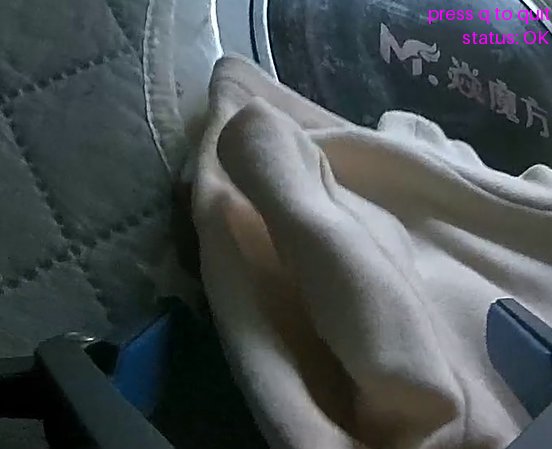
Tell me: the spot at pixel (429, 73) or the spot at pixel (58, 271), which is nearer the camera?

spot at pixel (58, 271)

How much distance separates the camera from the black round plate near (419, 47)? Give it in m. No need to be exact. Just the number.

0.28

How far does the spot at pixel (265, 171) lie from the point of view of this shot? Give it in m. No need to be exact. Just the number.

0.15

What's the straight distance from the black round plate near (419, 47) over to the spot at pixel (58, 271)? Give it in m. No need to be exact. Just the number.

0.20

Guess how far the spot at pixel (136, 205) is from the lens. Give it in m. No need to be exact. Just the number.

0.18

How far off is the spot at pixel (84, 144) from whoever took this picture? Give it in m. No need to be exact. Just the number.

0.18

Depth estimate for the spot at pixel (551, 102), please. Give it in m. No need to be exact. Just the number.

0.32

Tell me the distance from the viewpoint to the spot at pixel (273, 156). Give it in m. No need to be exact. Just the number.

0.16

